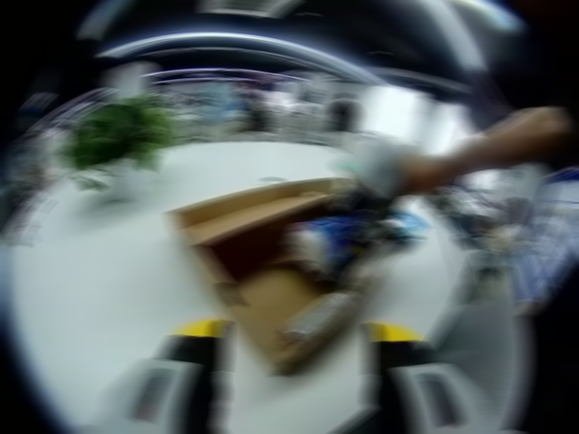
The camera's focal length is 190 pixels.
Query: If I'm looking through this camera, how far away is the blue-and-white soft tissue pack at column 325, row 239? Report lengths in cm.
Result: The blue-and-white soft tissue pack at column 325, row 239 has a depth from the camera of 25.7 centimeters.
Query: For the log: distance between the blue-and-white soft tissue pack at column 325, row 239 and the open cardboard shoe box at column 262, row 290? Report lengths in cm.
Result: The direct distance between the blue-and-white soft tissue pack at column 325, row 239 and the open cardboard shoe box at column 262, row 290 works out to 11.6 centimeters.
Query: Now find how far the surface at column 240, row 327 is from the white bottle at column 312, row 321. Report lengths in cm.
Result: Straight-line distance, the white bottle at column 312, row 321 to the surface at column 240, row 327: 8.5 centimeters.
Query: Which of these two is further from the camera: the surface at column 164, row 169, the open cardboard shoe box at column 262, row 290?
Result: Seen from the camera, of the surface at column 164, row 169 and the open cardboard shoe box at column 262, row 290 the further one is the surface at column 164, row 169.
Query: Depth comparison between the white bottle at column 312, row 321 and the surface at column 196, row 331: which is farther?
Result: Of the white bottle at column 312, row 321 and the surface at column 196, row 331, the one sitting further away is the white bottle at column 312, row 321.
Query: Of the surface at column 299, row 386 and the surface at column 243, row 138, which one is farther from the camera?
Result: Measured from the camera, the farther of the surface at column 243, row 138 and the surface at column 299, row 386 is the surface at column 243, row 138.
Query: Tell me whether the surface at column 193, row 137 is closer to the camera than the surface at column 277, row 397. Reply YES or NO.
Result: NO
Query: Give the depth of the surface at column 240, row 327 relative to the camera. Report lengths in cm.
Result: The distance from the camera to the surface at column 240, row 327 is 18.4 centimeters.
